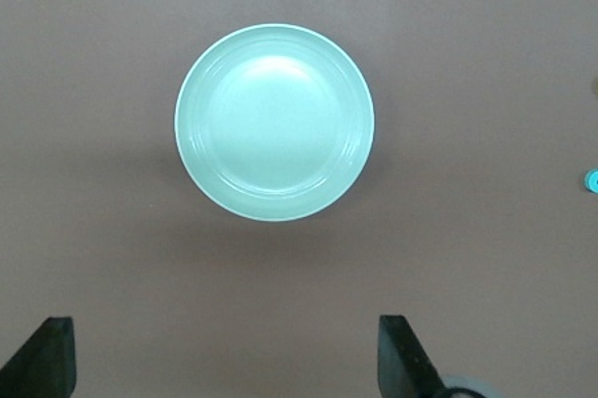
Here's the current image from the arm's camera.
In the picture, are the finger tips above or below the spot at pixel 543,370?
Above.
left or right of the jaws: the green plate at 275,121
Right.
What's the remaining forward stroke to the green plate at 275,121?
37.3 centimeters.
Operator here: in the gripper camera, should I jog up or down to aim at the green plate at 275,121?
Up.
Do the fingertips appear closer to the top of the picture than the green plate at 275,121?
No.
